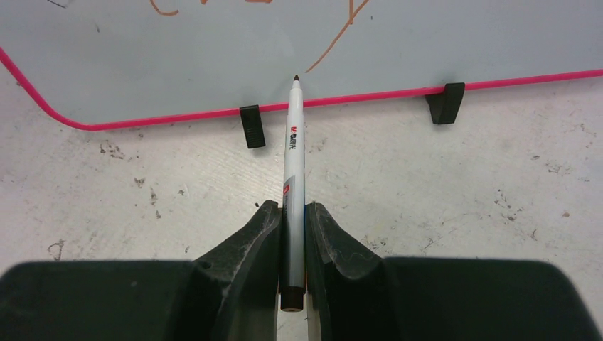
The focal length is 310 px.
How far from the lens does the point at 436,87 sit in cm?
21.7

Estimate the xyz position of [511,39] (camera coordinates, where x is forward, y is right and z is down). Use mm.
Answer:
(195, 136, -83)

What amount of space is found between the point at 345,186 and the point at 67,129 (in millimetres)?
219

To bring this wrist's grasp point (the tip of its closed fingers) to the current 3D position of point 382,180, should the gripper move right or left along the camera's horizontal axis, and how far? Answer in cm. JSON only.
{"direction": "right", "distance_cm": 6.4}

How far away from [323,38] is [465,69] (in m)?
0.102

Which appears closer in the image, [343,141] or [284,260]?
[284,260]

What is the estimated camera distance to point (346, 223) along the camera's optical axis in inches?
8.69

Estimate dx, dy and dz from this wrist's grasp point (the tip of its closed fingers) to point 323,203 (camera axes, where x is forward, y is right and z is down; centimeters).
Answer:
(7.5, 2.1, 0.6)

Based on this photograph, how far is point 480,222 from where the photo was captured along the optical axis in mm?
221

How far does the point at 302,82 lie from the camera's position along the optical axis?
20.5 centimetres

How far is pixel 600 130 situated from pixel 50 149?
0.426 metres

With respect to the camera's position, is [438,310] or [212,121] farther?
[212,121]

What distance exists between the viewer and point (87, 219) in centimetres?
22.1

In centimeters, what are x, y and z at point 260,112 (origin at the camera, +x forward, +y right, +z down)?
(21.8, -2.7, -4.0)

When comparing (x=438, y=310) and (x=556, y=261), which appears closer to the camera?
(x=438, y=310)

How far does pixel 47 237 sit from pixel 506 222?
33.0 centimetres

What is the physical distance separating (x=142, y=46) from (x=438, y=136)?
211 millimetres

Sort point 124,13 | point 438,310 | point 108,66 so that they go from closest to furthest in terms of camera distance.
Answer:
point 438,310, point 124,13, point 108,66

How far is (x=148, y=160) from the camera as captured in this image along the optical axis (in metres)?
0.232

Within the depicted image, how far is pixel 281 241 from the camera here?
121mm

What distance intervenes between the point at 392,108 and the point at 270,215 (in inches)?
6.43

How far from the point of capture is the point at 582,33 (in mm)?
196

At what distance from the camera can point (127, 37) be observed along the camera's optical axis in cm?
17.2

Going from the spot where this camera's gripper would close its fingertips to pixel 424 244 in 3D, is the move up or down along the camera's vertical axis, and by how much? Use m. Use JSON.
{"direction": "down", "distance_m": 0.034}

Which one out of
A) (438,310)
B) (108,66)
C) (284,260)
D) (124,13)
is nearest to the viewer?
(438,310)

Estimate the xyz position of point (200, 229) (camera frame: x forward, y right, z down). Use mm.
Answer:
(220, -70, 43)

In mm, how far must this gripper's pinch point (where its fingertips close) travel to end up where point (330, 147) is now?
95
